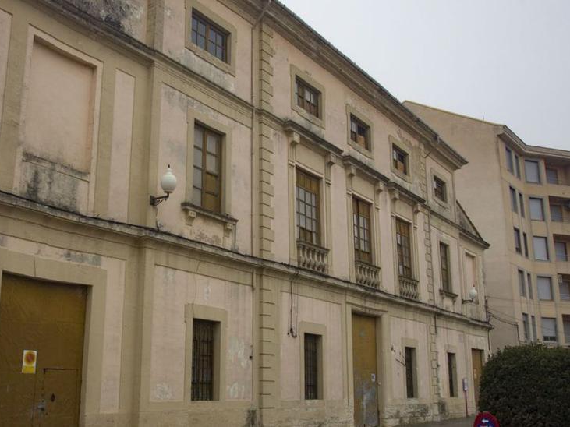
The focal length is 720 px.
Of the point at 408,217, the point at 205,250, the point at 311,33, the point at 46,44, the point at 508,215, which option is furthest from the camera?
the point at 508,215

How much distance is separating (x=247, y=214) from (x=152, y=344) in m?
4.04

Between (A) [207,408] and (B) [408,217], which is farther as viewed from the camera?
(B) [408,217]

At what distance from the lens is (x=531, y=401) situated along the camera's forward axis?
1293cm

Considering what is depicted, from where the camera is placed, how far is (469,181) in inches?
1596

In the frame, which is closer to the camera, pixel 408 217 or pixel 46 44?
pixel 46 44

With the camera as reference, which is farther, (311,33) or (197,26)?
(311,33)

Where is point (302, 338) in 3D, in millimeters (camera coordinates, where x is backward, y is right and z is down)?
(-16010, 370, 2781)

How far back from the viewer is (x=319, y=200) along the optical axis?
17800mm

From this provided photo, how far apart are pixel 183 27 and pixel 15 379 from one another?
7.56 meters

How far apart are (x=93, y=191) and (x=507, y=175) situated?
33.4 m

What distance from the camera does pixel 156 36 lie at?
1305cm

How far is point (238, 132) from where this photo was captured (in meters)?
15.1

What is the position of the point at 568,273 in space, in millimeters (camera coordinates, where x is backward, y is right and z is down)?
(-44615, 16832, 3561)

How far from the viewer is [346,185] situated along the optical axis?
19.1m

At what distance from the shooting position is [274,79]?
16.6 metres

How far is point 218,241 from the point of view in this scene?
1384 centimetres

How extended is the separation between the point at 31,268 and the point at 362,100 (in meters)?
13.0

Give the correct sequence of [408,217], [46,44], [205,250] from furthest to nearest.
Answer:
[408,217] > [205,250] > [46,44]

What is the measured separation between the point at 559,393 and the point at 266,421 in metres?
5.38

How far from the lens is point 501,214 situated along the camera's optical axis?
39291mm

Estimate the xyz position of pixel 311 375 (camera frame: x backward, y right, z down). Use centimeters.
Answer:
(-1658, 60, 372)

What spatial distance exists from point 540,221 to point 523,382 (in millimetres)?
33310
